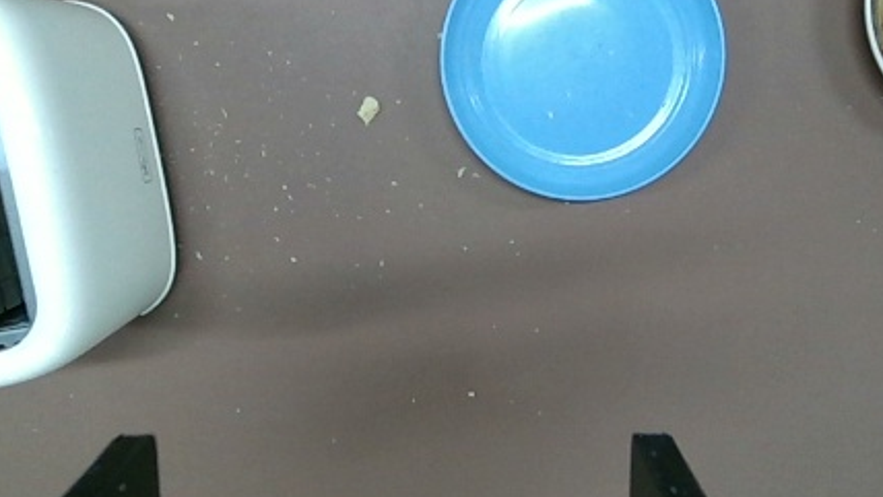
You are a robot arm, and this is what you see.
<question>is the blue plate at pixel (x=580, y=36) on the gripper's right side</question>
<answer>Yes.</answer>
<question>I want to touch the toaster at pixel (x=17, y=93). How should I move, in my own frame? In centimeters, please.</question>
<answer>Left: 21.9 cm, then up: 6.9 cm, then forward: 26.5 cm.</answer>
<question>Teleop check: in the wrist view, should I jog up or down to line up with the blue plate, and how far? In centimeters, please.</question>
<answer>Up: 10.7 cm.</answer>
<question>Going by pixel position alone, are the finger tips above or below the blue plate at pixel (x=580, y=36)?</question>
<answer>Below.</answer>
